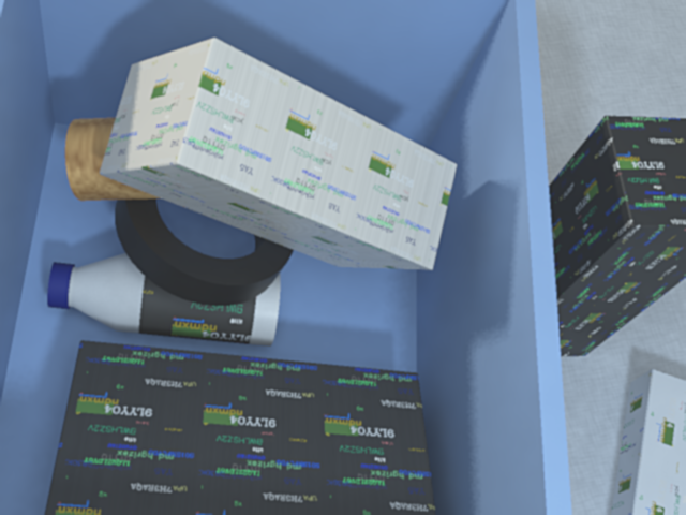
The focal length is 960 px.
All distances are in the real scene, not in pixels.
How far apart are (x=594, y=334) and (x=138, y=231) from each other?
32.2cm

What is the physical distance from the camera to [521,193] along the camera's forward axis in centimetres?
50.8

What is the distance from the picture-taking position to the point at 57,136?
27.61 inches

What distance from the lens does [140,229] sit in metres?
0.576

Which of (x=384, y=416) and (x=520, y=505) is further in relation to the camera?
(x=384, y=416)

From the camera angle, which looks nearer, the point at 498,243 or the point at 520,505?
the point at 520,505

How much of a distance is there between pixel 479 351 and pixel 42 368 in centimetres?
28.8

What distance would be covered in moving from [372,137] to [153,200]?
0.156 metres

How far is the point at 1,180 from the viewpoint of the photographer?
1.745 feet

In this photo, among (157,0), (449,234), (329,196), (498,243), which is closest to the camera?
(329,196)

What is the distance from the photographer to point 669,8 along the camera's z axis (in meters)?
0.891

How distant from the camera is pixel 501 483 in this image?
0.488 m

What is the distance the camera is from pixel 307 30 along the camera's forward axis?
602 millimetres

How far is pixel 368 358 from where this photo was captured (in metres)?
0.676

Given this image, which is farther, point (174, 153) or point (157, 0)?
point (157, 0)

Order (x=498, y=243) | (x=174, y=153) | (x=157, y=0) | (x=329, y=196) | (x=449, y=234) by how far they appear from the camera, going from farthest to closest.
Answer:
1. (x=449, y=234)
2. (x=157, y=0)
3. (x=498, y=243)
4. (x=329, y=196)
5. (x=174, y=153)

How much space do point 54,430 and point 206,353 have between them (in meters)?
0.114

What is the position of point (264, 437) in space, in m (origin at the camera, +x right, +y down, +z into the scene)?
(-0.046, 0.105, 0.558)

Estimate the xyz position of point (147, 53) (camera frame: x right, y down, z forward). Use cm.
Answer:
(-12.8, -13.4, 62.7)

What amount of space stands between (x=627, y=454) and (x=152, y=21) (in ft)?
1.434

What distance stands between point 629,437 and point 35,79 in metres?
0.473

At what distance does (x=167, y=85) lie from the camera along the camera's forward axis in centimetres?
47.8

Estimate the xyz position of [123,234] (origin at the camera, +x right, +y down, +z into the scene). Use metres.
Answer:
(-0.135, -0.014, 0.588)
